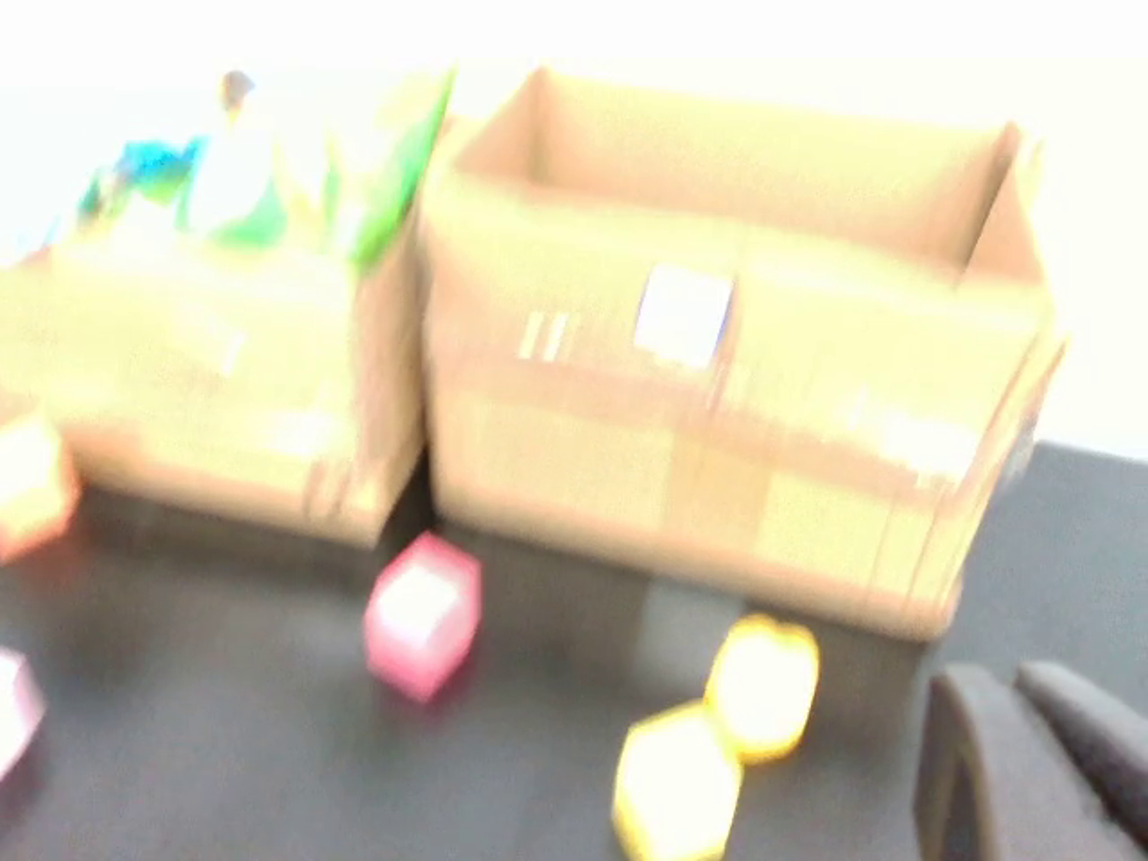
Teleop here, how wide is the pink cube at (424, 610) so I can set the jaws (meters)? 0.055 metres.
